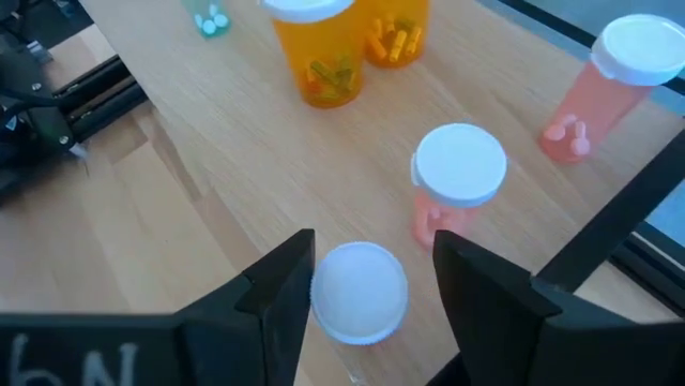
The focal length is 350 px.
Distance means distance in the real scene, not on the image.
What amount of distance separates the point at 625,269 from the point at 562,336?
0.294 m

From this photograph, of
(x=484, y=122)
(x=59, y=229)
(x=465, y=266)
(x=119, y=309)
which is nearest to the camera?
(x=465, y=266)

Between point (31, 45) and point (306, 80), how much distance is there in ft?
1.660

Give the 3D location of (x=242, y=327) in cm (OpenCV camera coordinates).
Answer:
(-1.5, 2.2, 5.4)

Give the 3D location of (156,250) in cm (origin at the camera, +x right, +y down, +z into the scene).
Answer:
(-17.5, 5.8, 32.7)

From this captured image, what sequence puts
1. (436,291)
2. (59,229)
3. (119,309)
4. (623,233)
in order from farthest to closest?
(59,229)
(119,309)
(436,291)
(623,233)

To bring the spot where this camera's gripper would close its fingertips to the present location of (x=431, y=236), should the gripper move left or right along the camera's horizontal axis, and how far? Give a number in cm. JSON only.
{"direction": "right", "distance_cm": 2.9}

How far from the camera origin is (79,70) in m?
0.454

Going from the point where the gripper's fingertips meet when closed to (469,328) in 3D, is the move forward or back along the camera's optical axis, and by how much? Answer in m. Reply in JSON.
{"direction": "back", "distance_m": 0.027}

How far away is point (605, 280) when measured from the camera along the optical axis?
0.271 meters

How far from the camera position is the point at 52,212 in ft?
1.180

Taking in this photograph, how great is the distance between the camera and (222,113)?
0.201 meters

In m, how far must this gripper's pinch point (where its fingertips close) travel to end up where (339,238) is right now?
0.052

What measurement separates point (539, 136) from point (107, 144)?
1.410ft

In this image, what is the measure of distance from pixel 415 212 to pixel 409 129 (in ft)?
0.156

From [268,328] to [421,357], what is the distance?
9.2 centimetres

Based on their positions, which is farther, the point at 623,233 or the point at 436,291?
the point at 436,291

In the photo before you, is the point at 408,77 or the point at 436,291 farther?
the point at 408,77

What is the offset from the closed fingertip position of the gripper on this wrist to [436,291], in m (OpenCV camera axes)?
(0.030, 0.024, 0.035)

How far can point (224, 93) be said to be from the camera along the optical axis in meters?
0.207

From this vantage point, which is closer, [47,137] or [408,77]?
[408,77]

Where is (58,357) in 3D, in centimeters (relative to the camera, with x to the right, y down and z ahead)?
(-2.8, 1.7, 3.4)

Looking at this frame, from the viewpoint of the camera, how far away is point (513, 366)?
6.6 centimetres

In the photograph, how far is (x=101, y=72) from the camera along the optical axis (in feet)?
1.359

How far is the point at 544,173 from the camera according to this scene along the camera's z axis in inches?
6.26

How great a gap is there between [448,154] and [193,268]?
0.281 metres

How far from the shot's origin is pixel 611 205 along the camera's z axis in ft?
0.401
